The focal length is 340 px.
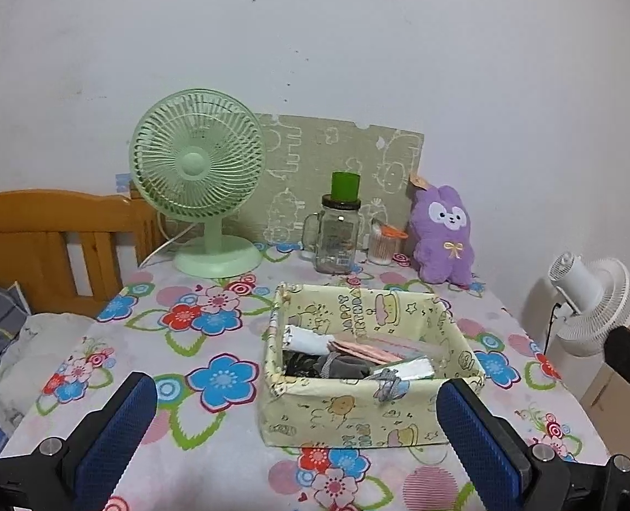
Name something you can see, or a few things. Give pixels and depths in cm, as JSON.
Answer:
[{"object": "pale yellow fabric basket", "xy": [349, 423], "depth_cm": 25.7}, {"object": "flower-patterned worktop", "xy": [204, 494], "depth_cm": 22.3}, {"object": "white rolled cloth", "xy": [305, 340], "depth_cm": 35.3}, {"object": "pink packet", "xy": [360, 347], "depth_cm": 33.5}]

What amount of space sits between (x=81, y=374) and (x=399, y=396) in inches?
14.11

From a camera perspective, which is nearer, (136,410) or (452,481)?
(136,410)

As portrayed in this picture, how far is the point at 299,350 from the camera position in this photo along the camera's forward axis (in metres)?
0.35

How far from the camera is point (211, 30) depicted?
22.22 inches

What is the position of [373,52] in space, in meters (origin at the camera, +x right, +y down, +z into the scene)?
(0.127, -0.425, 0.606)

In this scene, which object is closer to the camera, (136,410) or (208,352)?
(136,410)

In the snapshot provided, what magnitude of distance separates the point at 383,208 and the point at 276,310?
488 mm

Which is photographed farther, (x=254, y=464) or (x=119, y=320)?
(x=119, y=320)

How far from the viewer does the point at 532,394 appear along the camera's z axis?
0.36 meters

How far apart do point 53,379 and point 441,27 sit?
3.045 feet

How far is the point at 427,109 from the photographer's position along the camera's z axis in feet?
2.16

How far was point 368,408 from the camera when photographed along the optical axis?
0.25 metres

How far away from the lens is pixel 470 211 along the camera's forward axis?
754 millimetres

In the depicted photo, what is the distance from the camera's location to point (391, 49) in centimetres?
60.3

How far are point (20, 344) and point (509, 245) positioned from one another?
1225 millimetres

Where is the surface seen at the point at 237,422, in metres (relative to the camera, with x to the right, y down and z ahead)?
(-0.077, 0.168, 0.304)

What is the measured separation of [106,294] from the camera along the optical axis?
2.457ft
